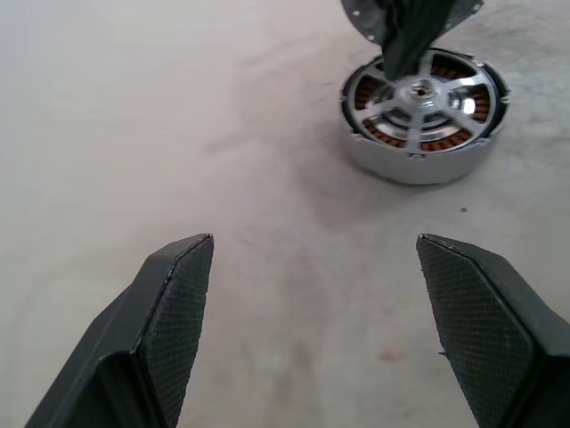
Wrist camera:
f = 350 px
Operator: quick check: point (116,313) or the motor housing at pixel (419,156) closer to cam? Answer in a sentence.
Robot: In this photo, of point (116,313) and the motor housing at pixel (419,156), the one closer to the camera is point (116,313).
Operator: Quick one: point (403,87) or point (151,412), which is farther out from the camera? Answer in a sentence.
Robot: Ranking point (151,412) and point (403,87) by depth, the farther comes out as point (403,87).
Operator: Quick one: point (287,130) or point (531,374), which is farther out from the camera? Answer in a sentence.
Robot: From the camera's viewpoint, the farther of point (531,374) and point (287,130) is point (287,130).
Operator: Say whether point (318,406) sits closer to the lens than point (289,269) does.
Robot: yes
